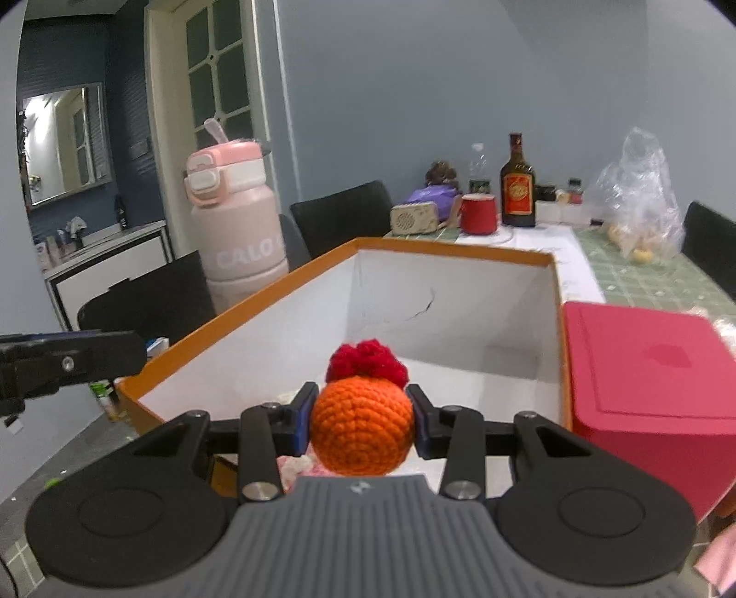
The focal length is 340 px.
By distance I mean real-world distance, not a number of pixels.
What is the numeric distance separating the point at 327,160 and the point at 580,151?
858 mm

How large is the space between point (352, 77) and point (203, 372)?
1133mm

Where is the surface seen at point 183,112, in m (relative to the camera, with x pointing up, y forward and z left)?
(1.062, 1.446, 0.969)

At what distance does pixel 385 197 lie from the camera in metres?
0.97

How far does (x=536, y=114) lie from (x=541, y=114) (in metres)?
0.02

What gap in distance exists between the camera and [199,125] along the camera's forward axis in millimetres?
1463

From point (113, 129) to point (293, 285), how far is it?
7.624 ft

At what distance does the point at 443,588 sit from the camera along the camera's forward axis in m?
0.03

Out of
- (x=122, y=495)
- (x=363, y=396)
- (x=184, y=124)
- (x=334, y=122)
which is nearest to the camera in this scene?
(x=122, y=495)

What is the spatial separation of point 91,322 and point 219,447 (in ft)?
1.03

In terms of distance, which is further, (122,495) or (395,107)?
(395,107)

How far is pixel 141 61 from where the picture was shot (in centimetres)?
126.3

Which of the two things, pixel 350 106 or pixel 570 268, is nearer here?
pixel 570 268

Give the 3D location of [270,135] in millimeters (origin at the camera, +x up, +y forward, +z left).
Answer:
(681, 1188, 361)

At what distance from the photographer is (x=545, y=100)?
0.77 meters

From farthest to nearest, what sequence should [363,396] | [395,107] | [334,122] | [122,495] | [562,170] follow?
[334,122] → [395,107] → [562,170] → [363,396] → [122,495]

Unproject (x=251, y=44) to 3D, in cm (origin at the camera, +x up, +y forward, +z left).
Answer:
(105.4, 101.0, 44.4)

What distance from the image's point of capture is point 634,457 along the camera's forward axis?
0.10 metres

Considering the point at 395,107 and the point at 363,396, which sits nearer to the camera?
the point at 363,396

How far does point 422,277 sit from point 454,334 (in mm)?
71

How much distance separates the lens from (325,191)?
1.21 metres

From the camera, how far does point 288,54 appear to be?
3.318 ft

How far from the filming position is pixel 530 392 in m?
0.29
